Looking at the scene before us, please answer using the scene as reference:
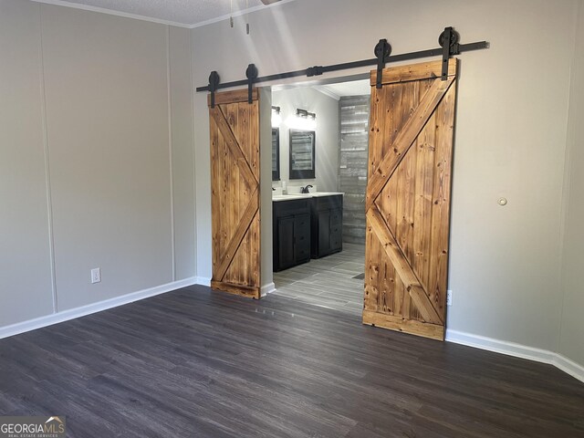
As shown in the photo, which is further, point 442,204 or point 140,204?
point 140,204

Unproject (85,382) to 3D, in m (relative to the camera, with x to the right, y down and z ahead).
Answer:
(-1.25, 0.99, 2.59)

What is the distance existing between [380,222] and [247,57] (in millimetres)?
2105

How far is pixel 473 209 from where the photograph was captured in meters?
3.07

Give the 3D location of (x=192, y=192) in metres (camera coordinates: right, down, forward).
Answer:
(-1.08, -0.29, 4.68)

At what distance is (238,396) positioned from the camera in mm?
2443

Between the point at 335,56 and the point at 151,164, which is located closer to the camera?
the point at 335,56

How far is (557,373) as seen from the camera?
2.71 metres

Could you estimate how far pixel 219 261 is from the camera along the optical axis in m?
4.55

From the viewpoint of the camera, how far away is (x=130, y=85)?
402 centimetres

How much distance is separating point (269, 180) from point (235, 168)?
1.18 feet

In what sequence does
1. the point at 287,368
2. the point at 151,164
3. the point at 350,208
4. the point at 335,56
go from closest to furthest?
the point at 287,368 < the point at 335,56 < the point at 151,164 < the point at 350,208

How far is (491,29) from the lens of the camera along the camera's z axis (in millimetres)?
2898

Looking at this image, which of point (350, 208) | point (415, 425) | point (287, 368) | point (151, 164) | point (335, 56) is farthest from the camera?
point (350, 208)

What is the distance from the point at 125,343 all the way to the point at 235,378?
103 centimetres

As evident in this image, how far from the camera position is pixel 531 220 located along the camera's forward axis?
2.86 metres

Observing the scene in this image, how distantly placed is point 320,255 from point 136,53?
140 inches

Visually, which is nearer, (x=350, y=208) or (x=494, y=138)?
(x=494, y=138)

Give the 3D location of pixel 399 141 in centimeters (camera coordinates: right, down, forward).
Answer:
(82, -59, 329)

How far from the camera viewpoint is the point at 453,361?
2.89m

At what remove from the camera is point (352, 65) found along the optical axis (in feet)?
11.5

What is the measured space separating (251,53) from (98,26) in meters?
1.37

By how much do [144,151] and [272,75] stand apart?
1.44 m
